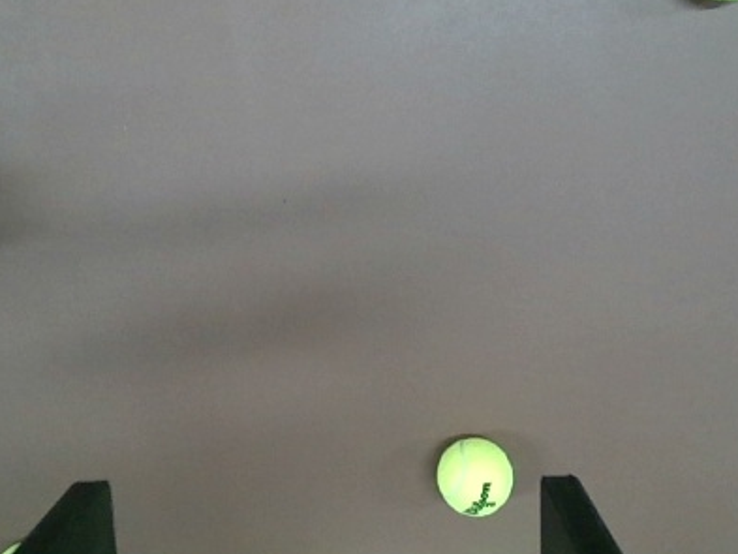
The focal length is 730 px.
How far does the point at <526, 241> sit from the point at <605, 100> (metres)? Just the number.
0.137

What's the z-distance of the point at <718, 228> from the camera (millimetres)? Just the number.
629

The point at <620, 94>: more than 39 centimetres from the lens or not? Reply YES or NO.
YES

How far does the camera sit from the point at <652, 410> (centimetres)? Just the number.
68.0

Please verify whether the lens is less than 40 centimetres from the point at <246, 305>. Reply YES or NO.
NO

